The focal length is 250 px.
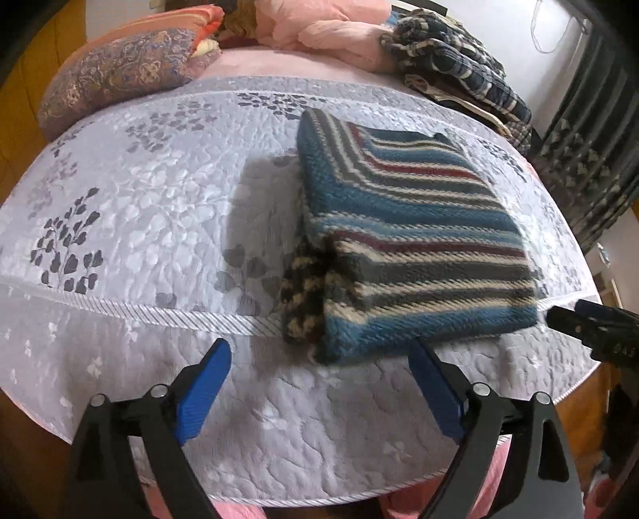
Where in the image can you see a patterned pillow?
(116,80)

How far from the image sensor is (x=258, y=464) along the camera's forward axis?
13.6 centimetres

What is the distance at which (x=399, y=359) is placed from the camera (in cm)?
19.5

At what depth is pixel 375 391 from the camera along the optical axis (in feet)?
0.587

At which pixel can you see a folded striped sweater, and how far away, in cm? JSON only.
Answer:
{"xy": [407, 239], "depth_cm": 17.6}

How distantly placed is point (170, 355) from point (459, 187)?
31.5 cm

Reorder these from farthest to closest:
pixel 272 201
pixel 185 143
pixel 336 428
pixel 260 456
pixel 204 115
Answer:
pixel 204 115 > pixel 185 143 > pixel 272 201 > pixel 336 428 > pixel 260 456

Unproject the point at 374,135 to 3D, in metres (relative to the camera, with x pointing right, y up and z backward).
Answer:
(0.068, 0.167, -0.263)

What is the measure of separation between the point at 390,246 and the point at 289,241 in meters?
0.107

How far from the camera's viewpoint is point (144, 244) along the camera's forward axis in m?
0.210

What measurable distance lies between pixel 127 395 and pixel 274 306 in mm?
159

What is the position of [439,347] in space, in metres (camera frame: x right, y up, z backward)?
(0.113, -0.071, -0.202)

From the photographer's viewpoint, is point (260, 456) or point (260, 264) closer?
point (260, 456)

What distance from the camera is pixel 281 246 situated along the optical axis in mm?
234

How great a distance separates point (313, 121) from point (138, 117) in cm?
44.3

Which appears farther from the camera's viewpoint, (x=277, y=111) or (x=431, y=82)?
(x=431, y=82)

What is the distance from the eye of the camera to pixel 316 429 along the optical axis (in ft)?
0.518

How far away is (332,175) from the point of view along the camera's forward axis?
0.560 ft

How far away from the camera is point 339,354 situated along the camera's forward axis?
0.466ft
